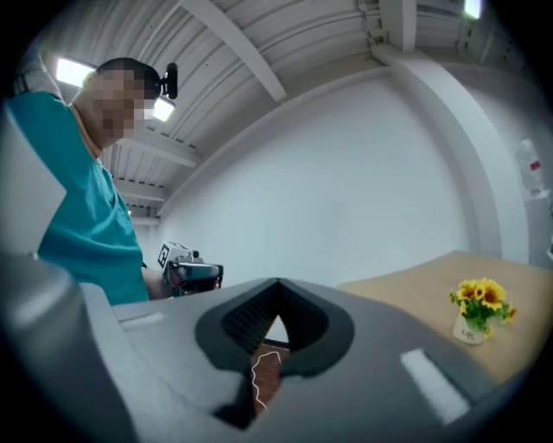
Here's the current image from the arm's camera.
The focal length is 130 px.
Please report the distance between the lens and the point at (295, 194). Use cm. 113.7 centimeters
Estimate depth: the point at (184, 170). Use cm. 212.5 centimeters
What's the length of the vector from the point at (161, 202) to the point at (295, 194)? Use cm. 385.3 centimeters
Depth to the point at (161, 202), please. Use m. 2.917 meters
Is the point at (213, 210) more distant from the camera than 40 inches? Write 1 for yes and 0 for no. 1
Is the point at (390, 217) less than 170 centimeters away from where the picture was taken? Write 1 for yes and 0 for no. 1
